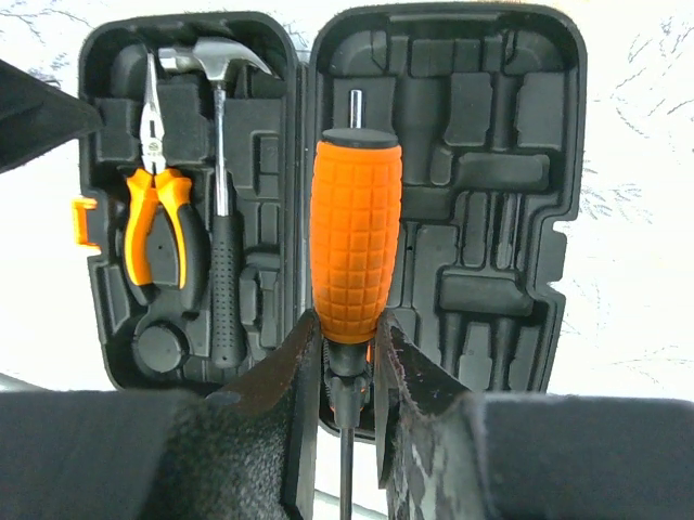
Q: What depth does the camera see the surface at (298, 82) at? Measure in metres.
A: Roughly 0.241 meters
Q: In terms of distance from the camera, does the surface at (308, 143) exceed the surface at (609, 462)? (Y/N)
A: Y
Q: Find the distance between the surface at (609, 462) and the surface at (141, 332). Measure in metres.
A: Roughly 0.327 meters
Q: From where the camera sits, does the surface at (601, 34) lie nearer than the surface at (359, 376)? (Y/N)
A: N
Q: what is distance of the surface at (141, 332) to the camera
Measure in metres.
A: Roughly 0.306 meters
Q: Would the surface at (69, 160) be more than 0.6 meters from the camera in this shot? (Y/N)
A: N
